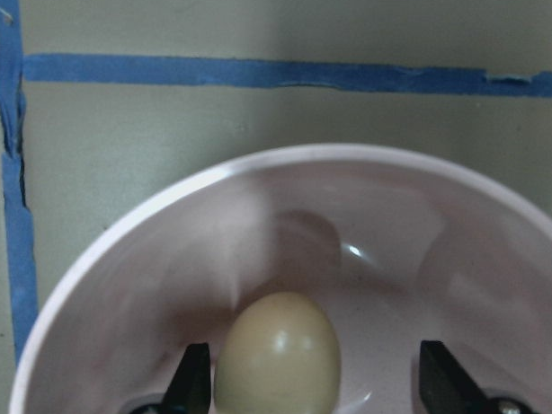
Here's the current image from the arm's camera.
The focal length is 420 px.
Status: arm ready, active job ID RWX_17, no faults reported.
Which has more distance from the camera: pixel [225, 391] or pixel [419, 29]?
pixel [419, 29]
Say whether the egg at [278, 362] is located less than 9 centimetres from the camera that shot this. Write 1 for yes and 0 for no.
0
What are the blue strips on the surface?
They look like strips of blue tape.
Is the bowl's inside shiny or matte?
shiny
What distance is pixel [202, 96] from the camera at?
around 15.2 centimetres
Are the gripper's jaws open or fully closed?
open
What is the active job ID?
RWX_17
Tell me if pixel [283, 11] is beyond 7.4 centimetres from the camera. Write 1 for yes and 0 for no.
1
